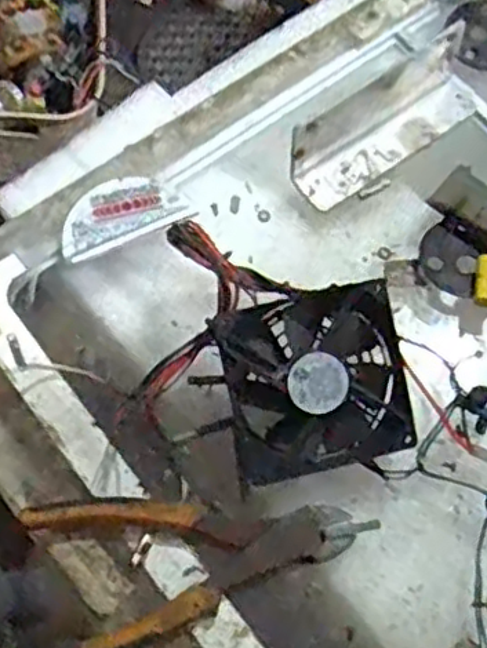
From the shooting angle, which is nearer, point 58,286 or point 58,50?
point 58,286

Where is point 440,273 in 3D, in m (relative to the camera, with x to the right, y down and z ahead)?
(0.120, -0.030, 0.491)

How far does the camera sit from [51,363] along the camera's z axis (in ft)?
1.562

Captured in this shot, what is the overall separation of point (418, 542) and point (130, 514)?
0.159m

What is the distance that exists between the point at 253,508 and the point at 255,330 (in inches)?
3.88

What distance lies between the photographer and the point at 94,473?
1.475 feet

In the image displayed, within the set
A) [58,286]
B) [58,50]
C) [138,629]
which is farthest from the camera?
[58,50]

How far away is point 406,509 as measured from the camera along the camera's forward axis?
440 millimetres

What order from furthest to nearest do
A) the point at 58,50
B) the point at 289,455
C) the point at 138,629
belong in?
the point at 58,50 > the point at 289,455 > the point at 138,629

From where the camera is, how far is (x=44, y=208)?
0.523 metres

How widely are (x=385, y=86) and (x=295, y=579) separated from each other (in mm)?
305

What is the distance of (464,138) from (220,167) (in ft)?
0.522

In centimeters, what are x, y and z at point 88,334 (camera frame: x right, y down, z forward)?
(-9.3, 0.7, 48.8)

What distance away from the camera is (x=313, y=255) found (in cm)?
50.9

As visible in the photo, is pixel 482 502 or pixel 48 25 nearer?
pixel 482 502

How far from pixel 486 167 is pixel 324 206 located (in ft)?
0.350

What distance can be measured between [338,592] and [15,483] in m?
0.191

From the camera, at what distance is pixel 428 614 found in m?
0.415

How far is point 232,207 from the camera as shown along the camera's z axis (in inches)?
20.36

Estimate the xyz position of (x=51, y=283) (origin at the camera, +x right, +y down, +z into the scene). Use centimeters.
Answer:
(-11.8, -2.4, 50.5)

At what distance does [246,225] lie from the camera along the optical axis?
1.685ft

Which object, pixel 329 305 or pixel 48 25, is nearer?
pixel 329 305

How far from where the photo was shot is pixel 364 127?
0.537 meters
